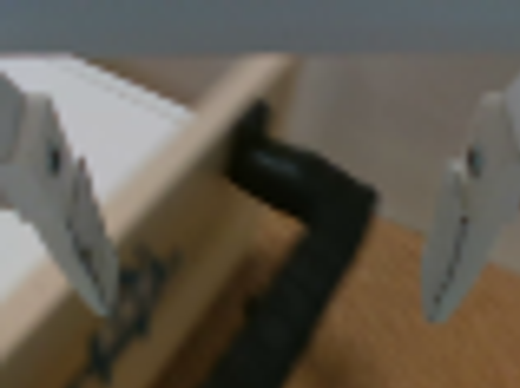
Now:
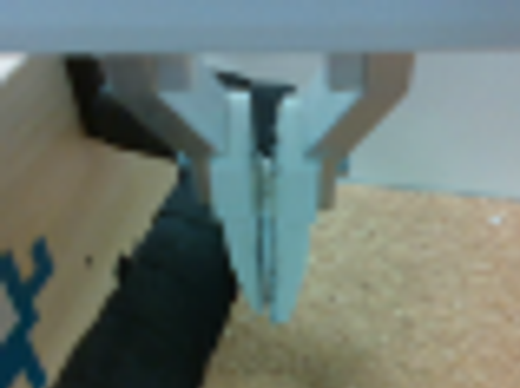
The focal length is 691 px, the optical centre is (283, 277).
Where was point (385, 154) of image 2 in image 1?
hidden
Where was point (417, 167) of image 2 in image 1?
hidden
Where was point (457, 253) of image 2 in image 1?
hidden
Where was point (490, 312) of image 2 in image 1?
hidden
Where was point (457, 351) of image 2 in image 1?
hidden
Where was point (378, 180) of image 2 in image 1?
hidden
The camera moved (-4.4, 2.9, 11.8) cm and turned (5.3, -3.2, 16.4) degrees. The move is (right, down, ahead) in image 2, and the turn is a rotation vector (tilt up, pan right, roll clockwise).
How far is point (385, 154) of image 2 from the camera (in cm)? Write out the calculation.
Match in image 1: hidden, so can't triangulate
Estimated depth: about 42.6 cm
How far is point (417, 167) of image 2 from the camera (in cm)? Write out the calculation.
Match in image 1: hidden, so can't triangulate
Estimated depth: about 42.8 cm
